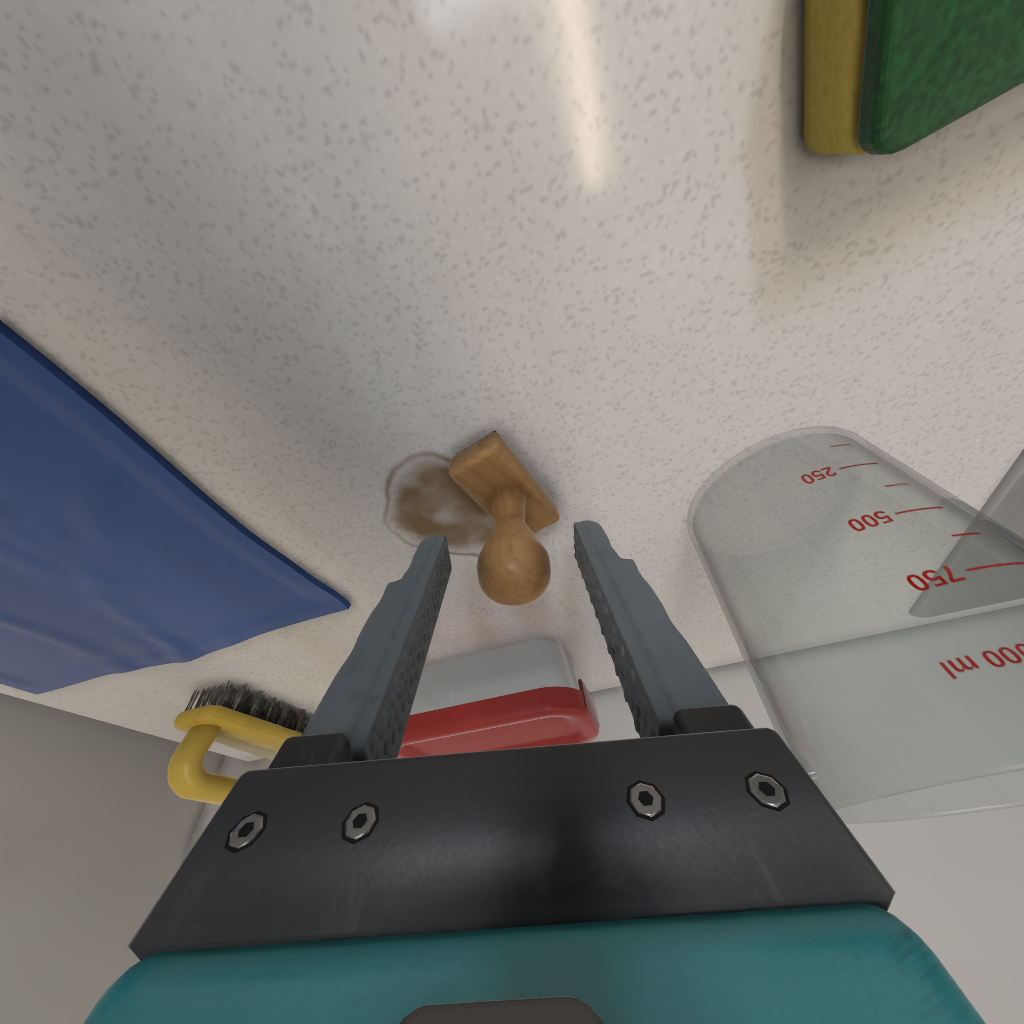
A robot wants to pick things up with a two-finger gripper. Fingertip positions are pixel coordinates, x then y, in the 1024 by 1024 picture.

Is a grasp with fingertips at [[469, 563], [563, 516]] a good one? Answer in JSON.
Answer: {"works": true}

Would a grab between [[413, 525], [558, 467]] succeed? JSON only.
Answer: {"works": false, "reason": "slips"}

